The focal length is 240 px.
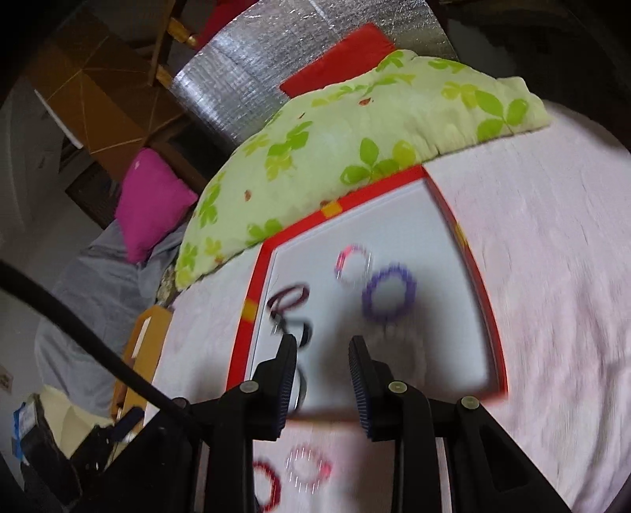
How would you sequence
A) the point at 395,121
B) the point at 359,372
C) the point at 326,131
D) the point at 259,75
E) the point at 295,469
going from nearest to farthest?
the point at 359,372
the point at 295,469
the point at 395,121
the point at 326,131
the point at 259,75

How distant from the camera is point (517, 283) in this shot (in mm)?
154

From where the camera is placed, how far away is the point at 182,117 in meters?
0.760

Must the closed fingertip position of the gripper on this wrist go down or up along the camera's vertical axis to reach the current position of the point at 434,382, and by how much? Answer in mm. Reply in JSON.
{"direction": "down", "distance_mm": 42}

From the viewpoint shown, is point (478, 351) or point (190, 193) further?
point (190, 193)

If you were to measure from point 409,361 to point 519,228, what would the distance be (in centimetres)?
17.0

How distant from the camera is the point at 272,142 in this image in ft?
1.341

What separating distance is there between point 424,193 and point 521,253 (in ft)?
0.462

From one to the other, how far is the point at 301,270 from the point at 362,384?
247 mm

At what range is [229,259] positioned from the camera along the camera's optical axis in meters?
0.519

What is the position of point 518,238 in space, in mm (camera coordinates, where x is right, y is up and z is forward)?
(189, 38, 171)

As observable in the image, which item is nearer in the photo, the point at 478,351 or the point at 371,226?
the point at 478,351

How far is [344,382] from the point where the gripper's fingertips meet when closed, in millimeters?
91

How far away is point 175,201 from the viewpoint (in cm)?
69.6

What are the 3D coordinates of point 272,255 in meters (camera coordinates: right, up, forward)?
(-0.077, 0.037, 0.386)

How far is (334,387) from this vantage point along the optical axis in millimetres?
201

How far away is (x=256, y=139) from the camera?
471 millimetres

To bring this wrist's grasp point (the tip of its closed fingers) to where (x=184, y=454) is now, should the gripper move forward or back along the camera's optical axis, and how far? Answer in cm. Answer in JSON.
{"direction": "back", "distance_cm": 8.0}

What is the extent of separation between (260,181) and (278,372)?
37.6 cm

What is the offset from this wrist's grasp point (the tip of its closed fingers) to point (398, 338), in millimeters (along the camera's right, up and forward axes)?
(65, -14, 62)

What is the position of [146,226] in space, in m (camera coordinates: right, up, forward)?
(-0.624, 0.186, 0.695)

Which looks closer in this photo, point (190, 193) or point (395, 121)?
point (395, 121)

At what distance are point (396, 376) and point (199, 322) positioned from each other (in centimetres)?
40.3

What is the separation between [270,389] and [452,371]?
0.458 ft

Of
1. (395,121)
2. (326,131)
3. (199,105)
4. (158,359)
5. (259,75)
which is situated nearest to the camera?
(395,121)

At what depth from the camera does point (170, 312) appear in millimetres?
583

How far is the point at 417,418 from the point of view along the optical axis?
61mm
